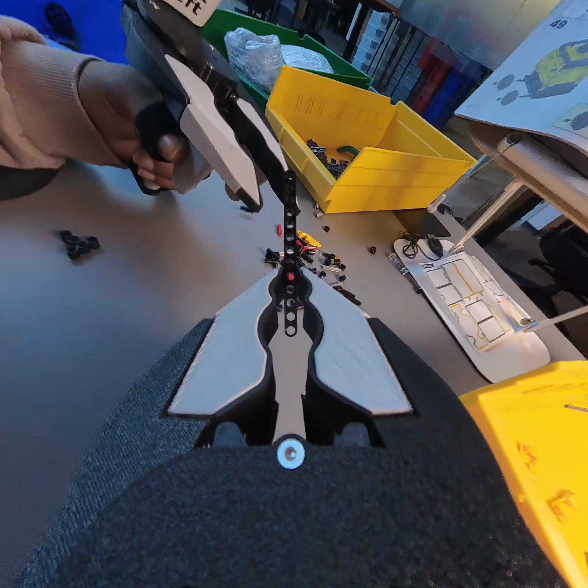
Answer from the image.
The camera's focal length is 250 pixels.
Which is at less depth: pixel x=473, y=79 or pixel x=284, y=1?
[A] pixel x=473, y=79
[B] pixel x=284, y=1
[B] pixel x=284, y=1
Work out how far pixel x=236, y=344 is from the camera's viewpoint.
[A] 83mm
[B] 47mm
[A] 83mm
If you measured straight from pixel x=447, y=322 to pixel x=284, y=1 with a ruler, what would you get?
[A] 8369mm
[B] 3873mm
[B] 3873mm
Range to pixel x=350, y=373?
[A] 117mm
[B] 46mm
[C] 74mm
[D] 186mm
[C] 74mm
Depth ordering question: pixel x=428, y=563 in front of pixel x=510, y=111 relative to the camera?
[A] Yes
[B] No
[A] Yes
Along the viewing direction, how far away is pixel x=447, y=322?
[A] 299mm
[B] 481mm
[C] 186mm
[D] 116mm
[A] 299mm
